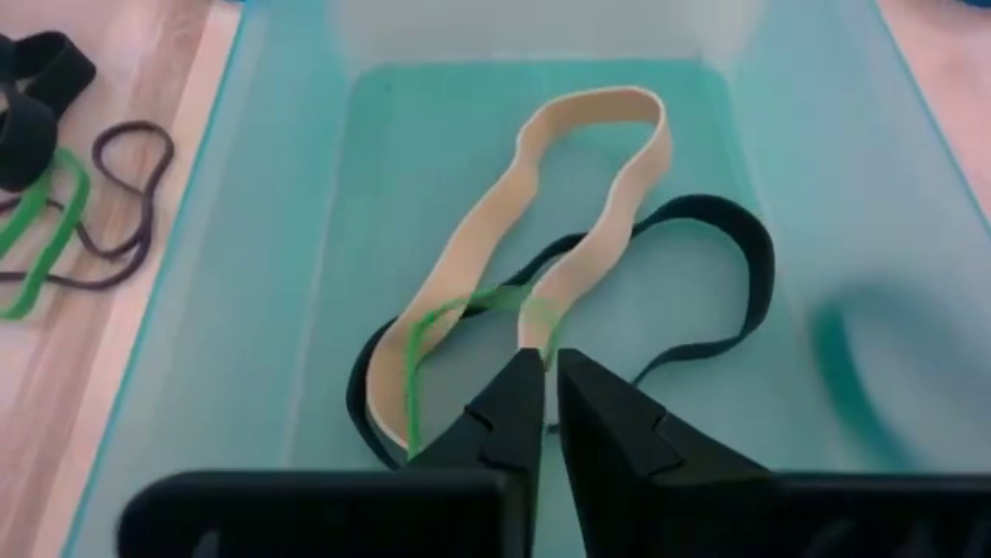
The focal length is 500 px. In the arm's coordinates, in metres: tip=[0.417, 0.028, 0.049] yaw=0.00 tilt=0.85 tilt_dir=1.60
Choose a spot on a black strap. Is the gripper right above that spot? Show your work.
Black strap: at (703, 208)
Going straight down, the gripper lands at: (539, 424)
Offset right in the image ≈ 0.063 m
Offset up in the image ≈ 0.075 m
Image right, in the arm's axes = (cos(yaw), sin(yaw)) = (cos(0.00), sin(0.00)) = (1.000, 0.000)
Image up, in the arm's axes = (-sin(yaw), cos(yaw)) = (0.000, 1.000)
Move = offset right * image right + offset up * image up = 0.063 * (1.000, 0.000) + 0.075 * (0.000, 1.000) = (0.063, 0.075) m
Target = tip + move = (0.417, 0.028) + (0.063, 0.075) = (0.480, 0.103) m
Length of the move = sqrt(0.063^2 + 0.075^2) = 0.098 m
Lined up (within 0.02 m)? 0.098 >= 0.02, so no
